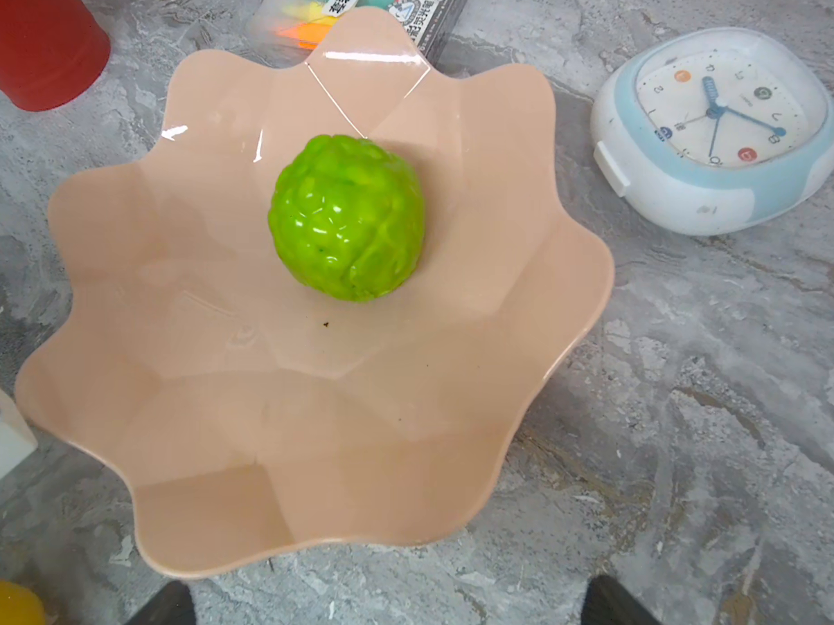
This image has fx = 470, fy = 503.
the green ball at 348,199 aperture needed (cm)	6.8
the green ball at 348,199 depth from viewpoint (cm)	19.0
